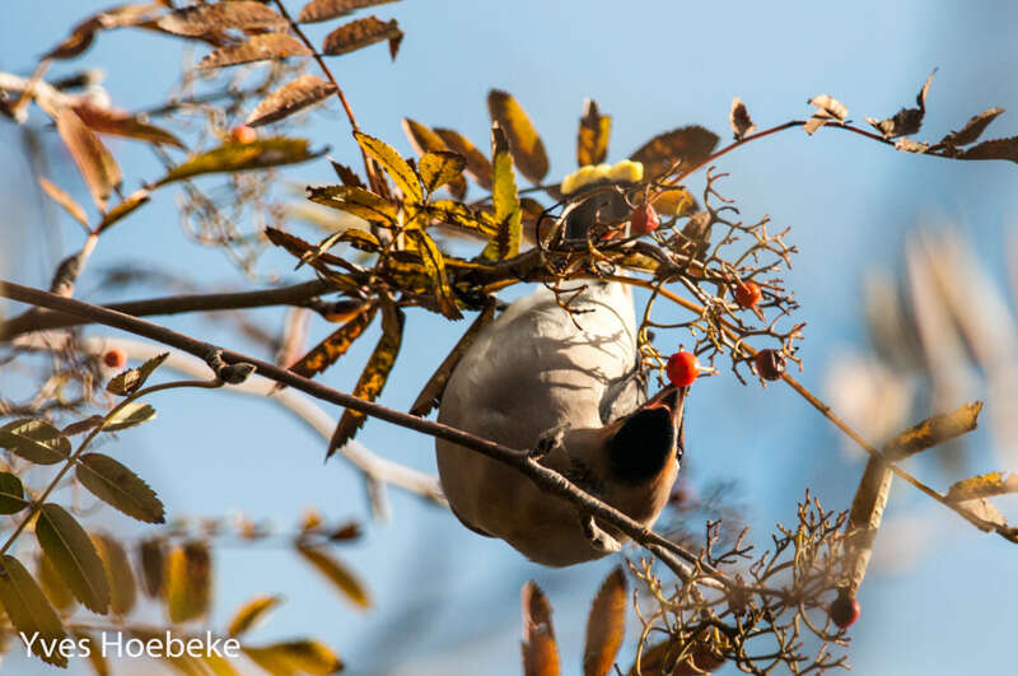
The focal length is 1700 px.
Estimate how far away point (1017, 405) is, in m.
0.435
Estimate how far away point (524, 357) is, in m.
0.540
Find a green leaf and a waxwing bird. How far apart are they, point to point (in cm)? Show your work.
Green leaf: pixel (243, 158), depth ≈ 45.7 cm
Waxwing bird: pixel (565, 409), depth ≈ 53.3 cm
Offset across the image ≈ 11.3 cm
Depth offset = 53.3 − 45.7 = 7.6 cm
Distance = √(offset across the image² + depth offset²) = √(11.3² + 7.6²) = 13.6 cm
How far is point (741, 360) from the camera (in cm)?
51.8
